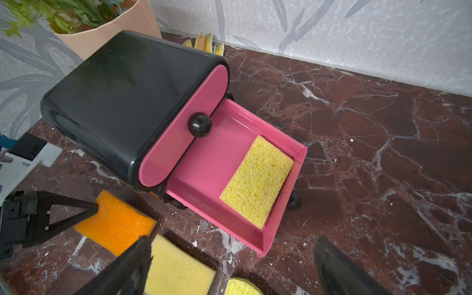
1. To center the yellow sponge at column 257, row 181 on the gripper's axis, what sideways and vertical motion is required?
Right: 4.1 centimeters, then down: 7.5 centimeters
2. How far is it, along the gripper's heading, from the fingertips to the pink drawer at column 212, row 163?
17.6 centimeters
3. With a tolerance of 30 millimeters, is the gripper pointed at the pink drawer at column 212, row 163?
No
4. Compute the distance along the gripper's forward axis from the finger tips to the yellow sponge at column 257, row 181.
15.5 centimeters
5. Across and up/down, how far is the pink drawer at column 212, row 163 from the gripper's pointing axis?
Left: 3.3 centimeters, then down: 5.8 centimeters
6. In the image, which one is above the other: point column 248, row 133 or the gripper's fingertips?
Point column 248, row 133
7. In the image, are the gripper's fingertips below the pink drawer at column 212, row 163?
Yes
